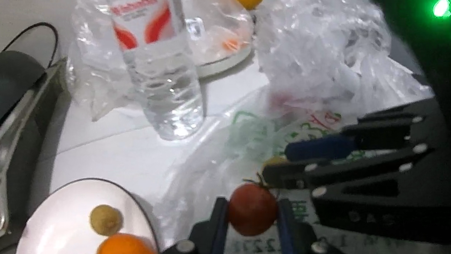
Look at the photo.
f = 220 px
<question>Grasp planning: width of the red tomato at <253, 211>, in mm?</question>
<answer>26mm</answer>
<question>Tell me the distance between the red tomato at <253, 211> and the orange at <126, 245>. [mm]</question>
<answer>81mm</answer>
